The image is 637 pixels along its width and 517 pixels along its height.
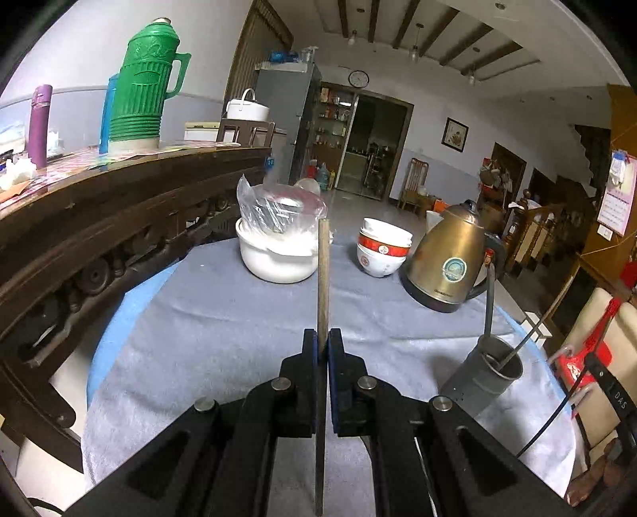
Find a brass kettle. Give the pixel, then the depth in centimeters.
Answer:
(454, 263), 42.4 centimeters

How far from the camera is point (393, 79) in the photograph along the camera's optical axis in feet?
10.604

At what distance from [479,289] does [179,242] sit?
0.679 m

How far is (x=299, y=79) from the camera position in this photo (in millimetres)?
2083

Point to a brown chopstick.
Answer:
(323,275)

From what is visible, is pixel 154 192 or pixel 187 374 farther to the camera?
pixel 154 192

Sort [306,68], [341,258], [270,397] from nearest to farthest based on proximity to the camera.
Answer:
[270,397], [341,258], [306,68]

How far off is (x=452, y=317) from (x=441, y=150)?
456.6 cm

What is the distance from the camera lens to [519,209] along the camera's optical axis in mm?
2180

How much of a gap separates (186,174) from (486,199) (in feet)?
17.562

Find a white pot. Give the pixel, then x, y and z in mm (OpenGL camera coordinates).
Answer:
(275, 259), at (-69, 23, -393)

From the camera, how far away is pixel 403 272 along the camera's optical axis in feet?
1.846

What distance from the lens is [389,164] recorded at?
4.361 m

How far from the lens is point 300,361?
3.71 inches

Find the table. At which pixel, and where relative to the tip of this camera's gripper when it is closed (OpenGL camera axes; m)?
(207, 318), offset (-0.159, -0.032, -0.195)

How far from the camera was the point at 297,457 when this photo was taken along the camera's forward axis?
0.191 meters

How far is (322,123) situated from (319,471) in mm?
4835

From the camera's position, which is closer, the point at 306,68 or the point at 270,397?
the point at 270,397

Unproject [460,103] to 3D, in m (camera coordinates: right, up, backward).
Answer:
(2.669, 3.179, -3.174)

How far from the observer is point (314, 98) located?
2563 mm

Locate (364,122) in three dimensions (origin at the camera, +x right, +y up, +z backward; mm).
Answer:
(913, 2906, -4026)
